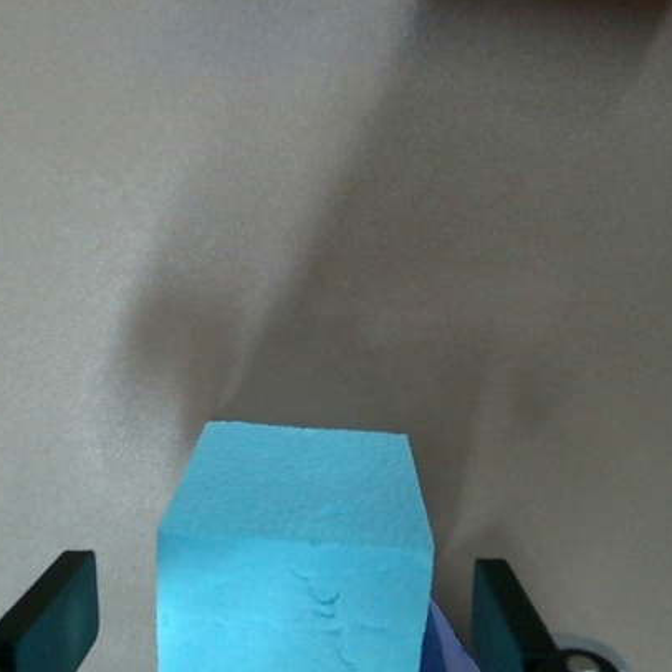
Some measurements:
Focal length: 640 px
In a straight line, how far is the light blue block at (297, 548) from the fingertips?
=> About 4.0 centimeters
